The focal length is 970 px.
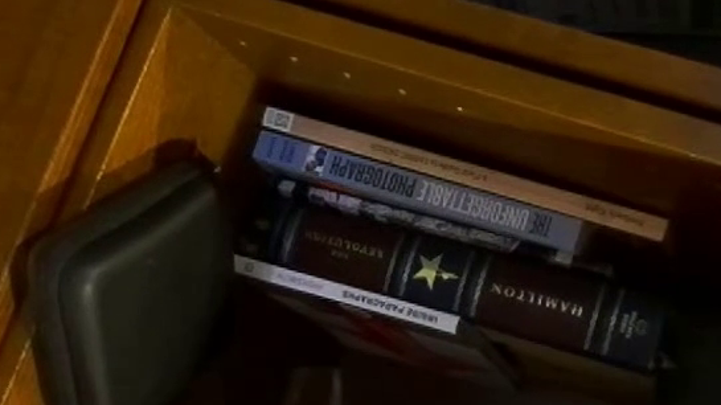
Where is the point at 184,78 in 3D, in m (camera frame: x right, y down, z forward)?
(-0.093, -0.065, 0.533)

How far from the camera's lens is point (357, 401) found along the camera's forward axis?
767mm

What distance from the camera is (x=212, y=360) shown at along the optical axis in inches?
21.79

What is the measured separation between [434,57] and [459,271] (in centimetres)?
16.5

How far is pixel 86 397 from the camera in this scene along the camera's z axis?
48.0 cm

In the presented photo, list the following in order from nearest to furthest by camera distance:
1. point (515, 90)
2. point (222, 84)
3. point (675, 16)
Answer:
1. point (515, 90)
2. point (222, 84)
3. point (675, 16)

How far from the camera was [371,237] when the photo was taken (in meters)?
0.597

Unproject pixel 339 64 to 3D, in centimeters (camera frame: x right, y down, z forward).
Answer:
(-1.0, -6.8, 49.1)

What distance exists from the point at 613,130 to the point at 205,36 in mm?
236

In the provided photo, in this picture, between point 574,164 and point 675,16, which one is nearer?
point 574,164

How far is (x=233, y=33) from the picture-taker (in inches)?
20.48

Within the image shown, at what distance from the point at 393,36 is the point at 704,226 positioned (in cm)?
18.7

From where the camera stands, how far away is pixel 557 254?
550 millimetres

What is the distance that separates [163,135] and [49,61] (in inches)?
2.85

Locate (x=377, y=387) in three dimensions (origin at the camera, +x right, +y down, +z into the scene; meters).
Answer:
(0.014, 0.147, 0.764)

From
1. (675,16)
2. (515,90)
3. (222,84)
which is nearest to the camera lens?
(515,90)

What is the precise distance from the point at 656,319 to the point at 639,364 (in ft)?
0.089

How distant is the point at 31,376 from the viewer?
48.3 centimetres

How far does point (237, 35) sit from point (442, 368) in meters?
0.312

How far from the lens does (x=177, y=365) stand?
1.715 ft

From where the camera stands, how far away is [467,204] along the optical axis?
0.559m
